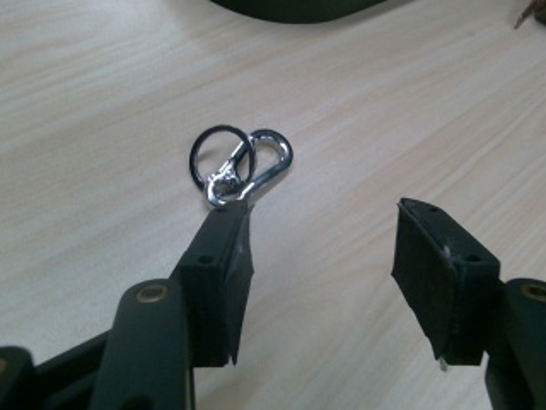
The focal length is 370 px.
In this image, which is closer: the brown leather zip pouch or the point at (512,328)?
I can't find the brown leather zip pouch in this picture.
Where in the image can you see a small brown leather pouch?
I can't see the small brown leather pouch here.
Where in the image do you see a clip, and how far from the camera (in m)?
(244,166), 0.167 m
